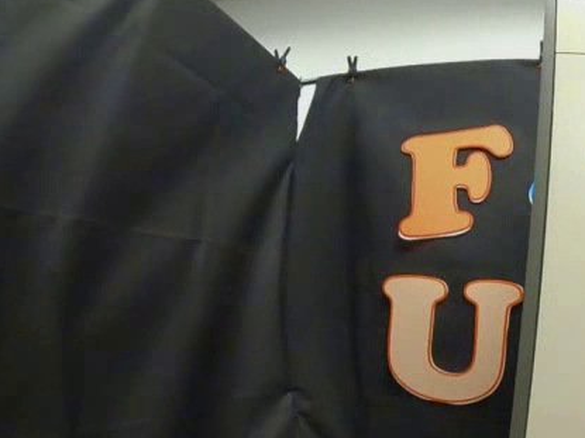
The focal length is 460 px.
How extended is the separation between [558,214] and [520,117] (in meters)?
0.700

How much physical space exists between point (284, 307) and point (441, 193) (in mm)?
517

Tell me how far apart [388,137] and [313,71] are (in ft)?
1.611

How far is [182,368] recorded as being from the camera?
86.6 centimetres

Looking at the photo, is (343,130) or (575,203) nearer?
(575,203)

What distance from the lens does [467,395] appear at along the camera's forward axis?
85.9 centimetres

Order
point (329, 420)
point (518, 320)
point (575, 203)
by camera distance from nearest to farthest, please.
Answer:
point (575, 203)
point (518, 320)
point (329, 420)

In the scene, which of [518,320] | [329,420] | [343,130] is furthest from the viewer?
[343,130]

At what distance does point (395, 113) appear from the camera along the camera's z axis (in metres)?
1.218

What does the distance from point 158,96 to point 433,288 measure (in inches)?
30.60

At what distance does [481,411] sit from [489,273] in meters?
0.359

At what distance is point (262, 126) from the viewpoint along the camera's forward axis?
1.205 metres

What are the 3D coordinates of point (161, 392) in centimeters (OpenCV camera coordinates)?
(-28.4, 35.0, 80.6)

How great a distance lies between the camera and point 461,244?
3.212 feet

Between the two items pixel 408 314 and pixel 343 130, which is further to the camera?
pixel 343 130

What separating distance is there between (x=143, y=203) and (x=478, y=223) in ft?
2.400

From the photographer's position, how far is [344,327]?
1118 millimetres

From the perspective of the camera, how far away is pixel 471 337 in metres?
0.892

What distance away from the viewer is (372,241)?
3.670 feet

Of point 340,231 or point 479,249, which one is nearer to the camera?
point 479,249

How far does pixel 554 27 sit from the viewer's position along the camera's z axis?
51.6cm

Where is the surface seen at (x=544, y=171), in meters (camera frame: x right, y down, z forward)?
(0.278, -0.072, 0.453)

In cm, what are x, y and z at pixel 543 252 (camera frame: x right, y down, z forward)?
(26.5, 3.6, 42.5)
